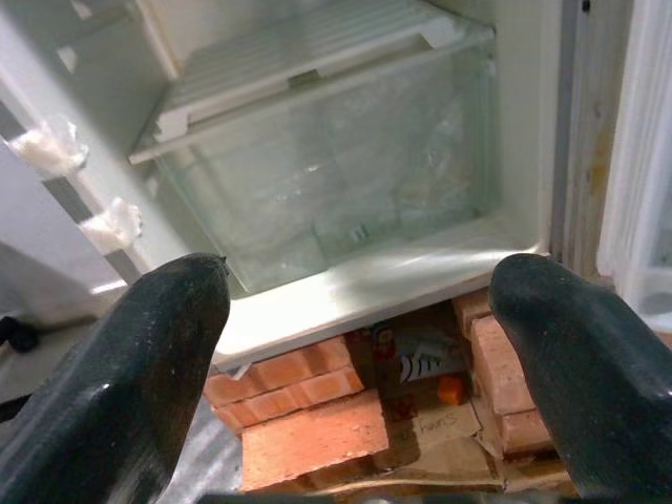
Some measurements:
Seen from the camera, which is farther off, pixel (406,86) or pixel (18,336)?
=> It would be pixel (18,336).
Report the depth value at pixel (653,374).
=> About 57 mm.
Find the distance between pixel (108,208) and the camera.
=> Pixel (108,208) sits about 362 mm away.
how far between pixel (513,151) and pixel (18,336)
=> Approximately 1104 mm.
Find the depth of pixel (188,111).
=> About 408 mm from the camera.
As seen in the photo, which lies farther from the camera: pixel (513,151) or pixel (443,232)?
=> Pixel (443,232) is the more distant one.
